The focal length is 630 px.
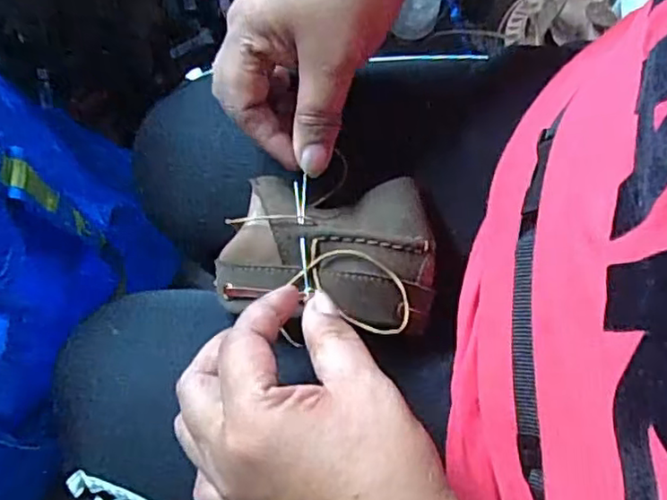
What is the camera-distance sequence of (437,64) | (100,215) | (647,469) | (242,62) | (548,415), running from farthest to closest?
1. (100,215)
2. (437,64)
3. (242,62)
4. (548,415)
5. (647,469)

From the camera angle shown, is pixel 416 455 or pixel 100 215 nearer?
pixel 416 455

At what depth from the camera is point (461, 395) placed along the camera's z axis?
0.286 m

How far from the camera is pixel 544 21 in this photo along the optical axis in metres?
0.691

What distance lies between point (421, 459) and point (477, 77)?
240 millimetres

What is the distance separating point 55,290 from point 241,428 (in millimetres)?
252

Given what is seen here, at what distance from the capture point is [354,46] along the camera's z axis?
288 mm

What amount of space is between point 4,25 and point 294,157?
0.389 m

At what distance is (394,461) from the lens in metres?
0.219

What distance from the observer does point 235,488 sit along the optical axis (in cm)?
22.6

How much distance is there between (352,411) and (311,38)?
16.6 centimetres

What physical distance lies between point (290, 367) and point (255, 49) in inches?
5.91

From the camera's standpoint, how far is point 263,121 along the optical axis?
30.9 cm

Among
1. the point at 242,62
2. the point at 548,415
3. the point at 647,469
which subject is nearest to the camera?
the point at 647,469

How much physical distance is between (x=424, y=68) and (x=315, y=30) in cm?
12.3

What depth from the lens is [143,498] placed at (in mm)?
325

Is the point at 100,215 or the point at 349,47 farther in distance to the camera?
the point at 100,215

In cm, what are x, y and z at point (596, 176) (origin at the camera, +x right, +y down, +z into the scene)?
(8.3, -2.3, 19.9)

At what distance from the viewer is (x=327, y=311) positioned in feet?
0.901

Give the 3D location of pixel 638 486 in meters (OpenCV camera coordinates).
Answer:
(0.076, 0.059, 0.157)

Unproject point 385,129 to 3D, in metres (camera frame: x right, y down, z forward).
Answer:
(0.029, -0.069, 0.359)

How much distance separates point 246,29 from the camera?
290 mm

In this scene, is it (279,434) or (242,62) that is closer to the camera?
(279,434)
